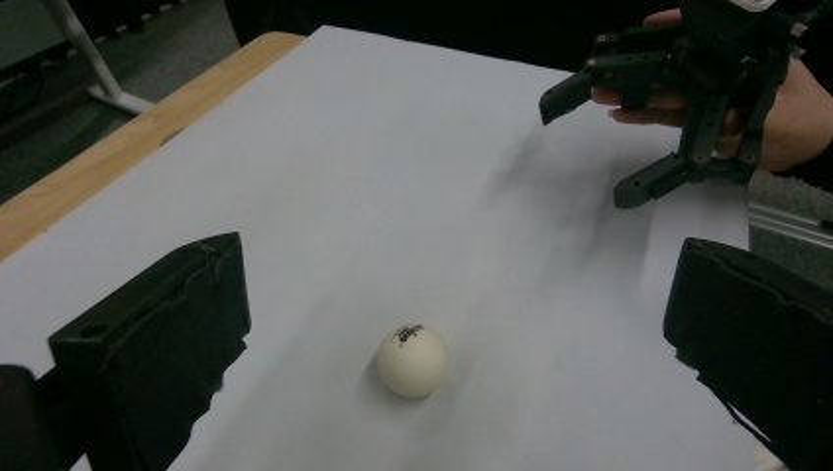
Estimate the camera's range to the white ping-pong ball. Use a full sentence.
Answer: The white ping-pong ball appears at a camera distance of 0.223 m.
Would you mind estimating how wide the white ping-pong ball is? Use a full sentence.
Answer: The width of the white ping-pong ball is 0.037 m.
